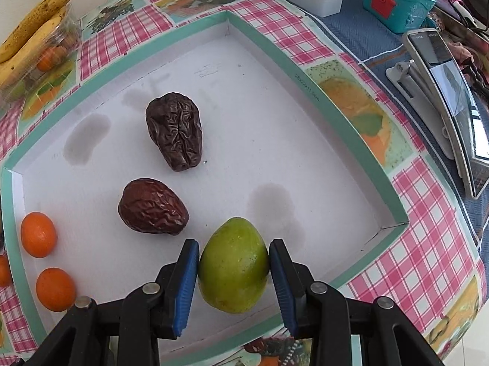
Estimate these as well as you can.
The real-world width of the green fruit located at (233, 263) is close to 1.4 inches.
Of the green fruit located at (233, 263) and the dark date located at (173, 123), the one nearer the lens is the green fruit.
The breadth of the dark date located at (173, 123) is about 1.4 inches.
